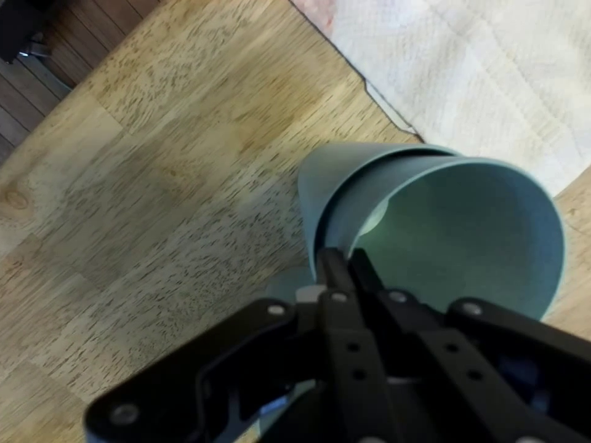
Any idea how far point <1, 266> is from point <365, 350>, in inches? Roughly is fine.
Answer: 12 inches.
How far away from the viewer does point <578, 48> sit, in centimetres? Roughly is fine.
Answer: 32 centimetres.
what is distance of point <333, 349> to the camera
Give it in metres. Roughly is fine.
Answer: 0.10 metres.
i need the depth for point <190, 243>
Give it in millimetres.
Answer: 324 millimetres.
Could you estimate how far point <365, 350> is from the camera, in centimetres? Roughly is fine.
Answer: 10 centimetres.
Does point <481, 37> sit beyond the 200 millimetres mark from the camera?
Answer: Yes.
